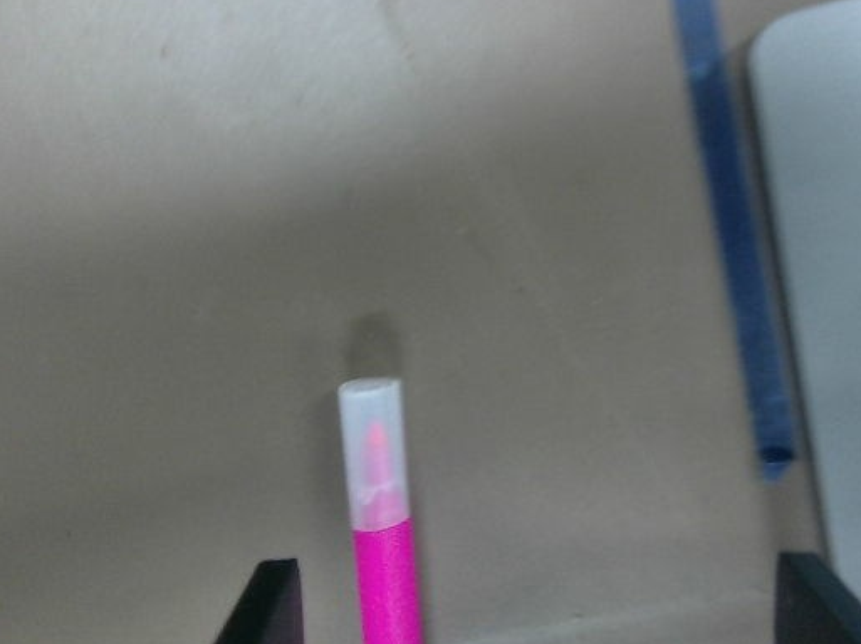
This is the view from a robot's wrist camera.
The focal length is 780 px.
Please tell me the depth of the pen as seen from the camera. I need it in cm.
20.1
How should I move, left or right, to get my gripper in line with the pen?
left
